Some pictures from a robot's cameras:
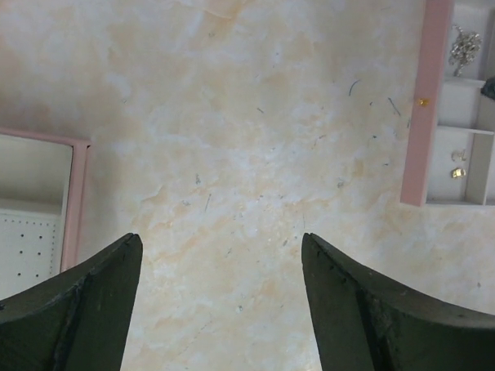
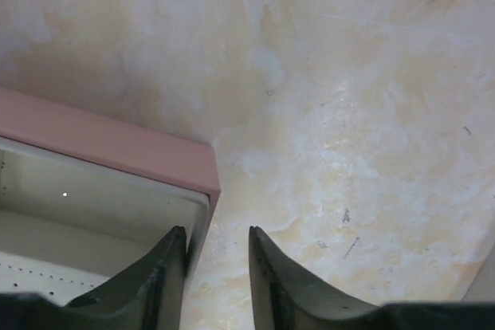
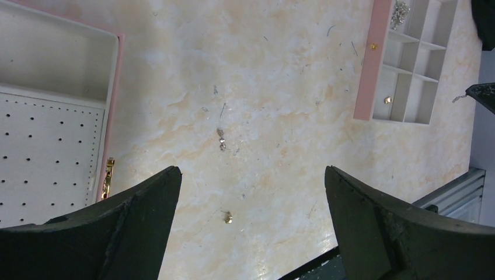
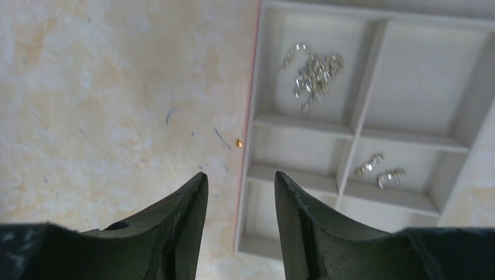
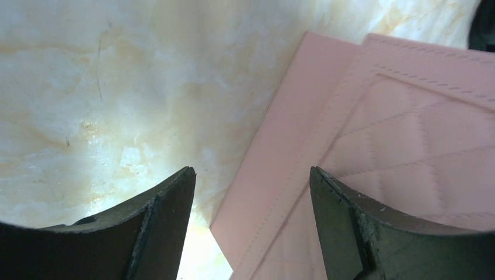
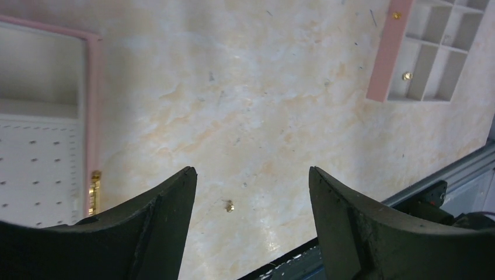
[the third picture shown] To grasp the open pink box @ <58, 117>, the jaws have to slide left.
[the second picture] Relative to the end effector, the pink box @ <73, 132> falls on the left.
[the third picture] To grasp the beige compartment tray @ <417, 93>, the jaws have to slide right.
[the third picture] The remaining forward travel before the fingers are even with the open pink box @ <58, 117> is 4.2 centimeters.
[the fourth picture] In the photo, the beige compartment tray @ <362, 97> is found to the right of the gripper.
